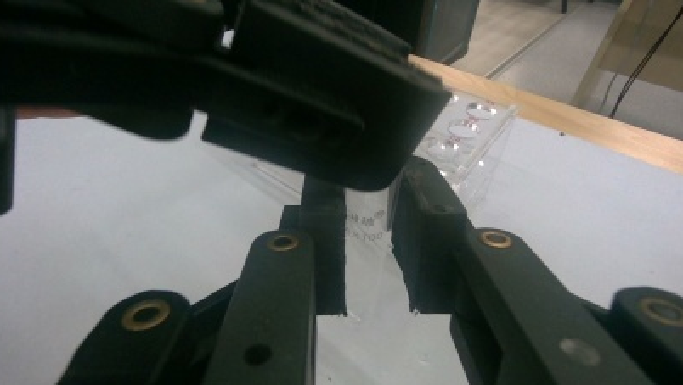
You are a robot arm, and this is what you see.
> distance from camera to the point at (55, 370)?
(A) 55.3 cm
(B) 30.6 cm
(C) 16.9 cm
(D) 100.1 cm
(C)
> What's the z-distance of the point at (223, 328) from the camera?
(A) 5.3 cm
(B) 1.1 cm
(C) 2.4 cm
(A)
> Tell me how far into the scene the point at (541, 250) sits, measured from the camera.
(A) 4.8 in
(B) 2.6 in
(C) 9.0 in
(C)
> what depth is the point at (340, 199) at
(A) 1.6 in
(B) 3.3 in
(B)
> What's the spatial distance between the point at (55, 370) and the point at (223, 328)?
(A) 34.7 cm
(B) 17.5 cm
(B)
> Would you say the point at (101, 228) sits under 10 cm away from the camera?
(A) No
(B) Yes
(A)
